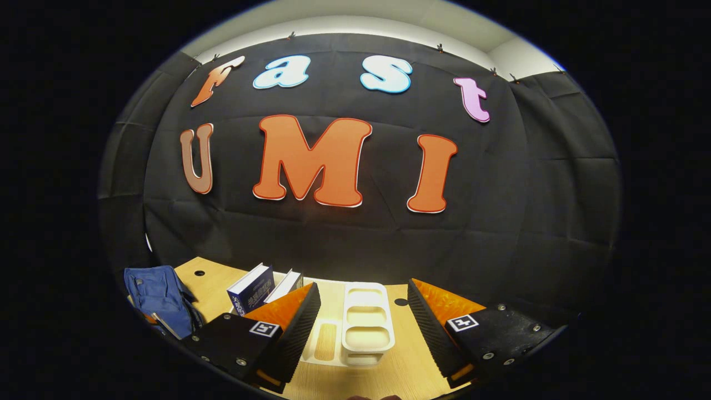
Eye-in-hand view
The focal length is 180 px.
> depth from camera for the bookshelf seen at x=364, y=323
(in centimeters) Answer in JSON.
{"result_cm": 29}
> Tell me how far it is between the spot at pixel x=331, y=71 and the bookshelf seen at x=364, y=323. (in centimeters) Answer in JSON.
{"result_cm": 85}
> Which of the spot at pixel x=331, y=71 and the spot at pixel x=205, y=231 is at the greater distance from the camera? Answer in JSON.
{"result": "spot at pixel x=205, y=231"}
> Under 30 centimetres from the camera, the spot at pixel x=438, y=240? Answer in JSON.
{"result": false}
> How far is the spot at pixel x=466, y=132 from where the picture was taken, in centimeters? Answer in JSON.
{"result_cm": 53}
